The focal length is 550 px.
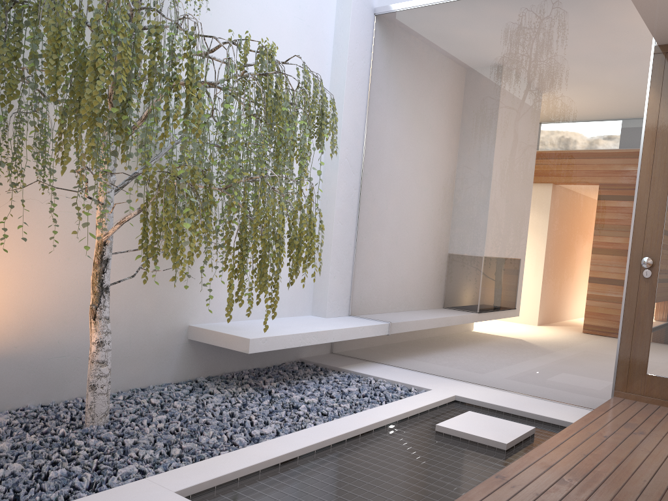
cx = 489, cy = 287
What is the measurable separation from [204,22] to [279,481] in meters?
3.23

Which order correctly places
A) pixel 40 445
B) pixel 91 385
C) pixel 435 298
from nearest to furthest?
pixel 40 445 → pixel 91 385 → pixel 435 298

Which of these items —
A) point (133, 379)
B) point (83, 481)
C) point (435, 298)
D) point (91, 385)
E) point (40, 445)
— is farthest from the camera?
point (435, 298)

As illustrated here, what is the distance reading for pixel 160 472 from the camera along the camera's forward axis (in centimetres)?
249

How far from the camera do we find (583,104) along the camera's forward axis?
13.3 feet

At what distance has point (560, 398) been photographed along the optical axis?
415cm

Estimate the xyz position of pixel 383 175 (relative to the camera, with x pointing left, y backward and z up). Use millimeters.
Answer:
(967, -4973, 1019)

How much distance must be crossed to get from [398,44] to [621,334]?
323 centimetres

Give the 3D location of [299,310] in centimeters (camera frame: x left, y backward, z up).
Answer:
(169, -489, -20)

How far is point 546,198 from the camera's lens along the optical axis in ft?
13.8

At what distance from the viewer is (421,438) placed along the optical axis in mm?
3294

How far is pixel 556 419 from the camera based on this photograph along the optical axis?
12.3 ft

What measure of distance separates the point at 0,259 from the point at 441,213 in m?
2.85

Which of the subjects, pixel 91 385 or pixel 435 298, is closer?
pixel 91 385

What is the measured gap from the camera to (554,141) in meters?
4.16

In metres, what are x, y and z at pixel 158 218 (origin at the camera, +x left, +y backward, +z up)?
(1.50, -2.48, 0.31)

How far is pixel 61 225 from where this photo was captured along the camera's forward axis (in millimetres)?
3252

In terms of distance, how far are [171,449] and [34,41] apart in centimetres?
193

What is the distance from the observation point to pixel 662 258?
378 cm

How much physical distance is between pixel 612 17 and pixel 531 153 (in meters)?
1.10

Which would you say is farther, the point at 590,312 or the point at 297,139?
the point at 590,312

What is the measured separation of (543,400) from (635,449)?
4.61 ft

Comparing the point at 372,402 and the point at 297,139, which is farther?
the point at 372,402
